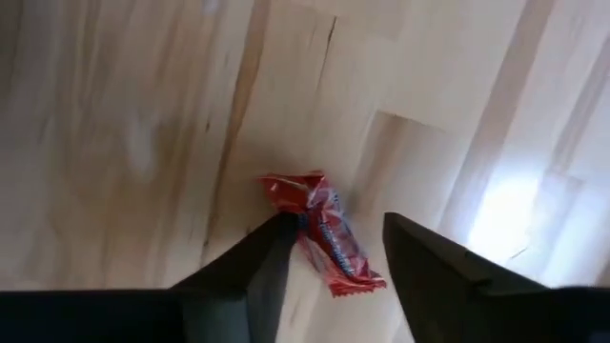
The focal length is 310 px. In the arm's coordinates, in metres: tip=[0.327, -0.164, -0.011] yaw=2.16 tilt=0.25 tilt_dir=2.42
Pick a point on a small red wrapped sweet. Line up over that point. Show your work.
Small red wrapped sweet: at (322, 242)
Spot straight below the gripper: (340, 225)
Offset right in the image ~ -0.007 m
Offset up in the image ~ -0.002 m
Image right, in the arm's axes = (cos(yaw), sin(yaw)) = (cos(2.16), sin(2.16)) = (-0.556, 0.831)
Image up, in the arm's axes = (-sin(yaw), cos(yaw)) = (-0.831, -0.556)
Move = offset right * image right + offset up * image up = -0.007 * (-0.556, 0.831) + (-0.002) * (-0.831, -0.556) = (0.006, -0.005) m
Target = tip + move = (0.327, -0.164) + (0.006, -0.005) = (0.333, -0.169) m
Distance to move = sqrt(0.006**2 + (-0.005)**2) = 0.008 m
Lined up before the move (within 0.02 m)? 0.008 < 0.02, so yes
